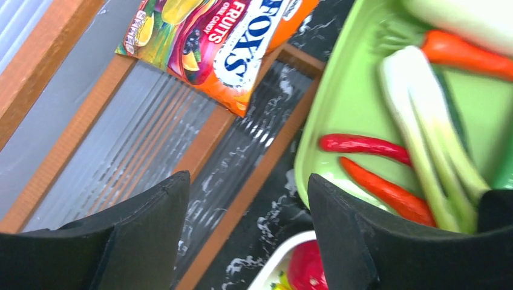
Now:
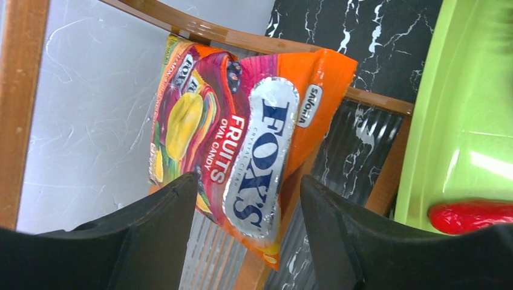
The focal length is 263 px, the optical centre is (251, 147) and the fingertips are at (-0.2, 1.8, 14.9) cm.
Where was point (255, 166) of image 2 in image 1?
[249, 35]
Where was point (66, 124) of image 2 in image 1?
out of view
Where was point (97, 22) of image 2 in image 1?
out of view
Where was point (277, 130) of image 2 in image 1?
[272, 13]
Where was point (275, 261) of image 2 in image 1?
[245, 108]
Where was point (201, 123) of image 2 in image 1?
[205, 1]
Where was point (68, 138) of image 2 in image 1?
out of view
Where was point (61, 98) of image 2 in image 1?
out of view
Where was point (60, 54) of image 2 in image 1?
out of view
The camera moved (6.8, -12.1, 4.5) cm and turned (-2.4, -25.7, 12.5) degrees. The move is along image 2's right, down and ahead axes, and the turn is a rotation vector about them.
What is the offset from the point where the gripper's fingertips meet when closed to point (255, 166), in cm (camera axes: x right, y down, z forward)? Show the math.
In image 1: (249, 35)
Lens distortion: small
Corrected for the turn = (249, 35) rotated by (2.4, 25.7, -12.5) degrees = (345, 1)
Shift in y = 1 - 166 = -165 px
Pixels from centre = 1 - 147 = -146 px
Depth = (focal length · move down - pixels from centre · move ahead) / shift = (263 · (-12.1) - (-146) · 4.5) / (-165) = (-3182.3 - (-657)) / (-165) = -2525.3 / (-165) = 15.3 cm
Right of the camera = (x - centre x) · depth / focal length = (255 - 251) · 15.3 / 263 = 0.2 cm
Down from the camera = (y - centre y) · depth / focal length = (166 - 147) · 15.3 / 263 = 1.1 cm
Offset = (right, down, depth) - fingertips = (0.2, 1.1, 15.3) - (-0.2, 1.8, 14.9) = (0.4, -0.7, 0.4) cm
If I closed now, would that point be between the fingertips? maybe
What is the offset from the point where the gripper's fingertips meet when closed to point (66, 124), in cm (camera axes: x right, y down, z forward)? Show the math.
In image 1: out of view, so can't triangulate
Depth ≈ 26.1 cm
Right of the camera ≈ -18.7 cm
Down from the camera ≈ -2.3 cm
Offset = (right, down, depth) - fingertips = (-18.7, -2.3, 26.1) - (-0.2, 1.8, 14.9) = (-18.5, -4.1, 11.2) cm
If I closed now, would that point be between the fingertips? no
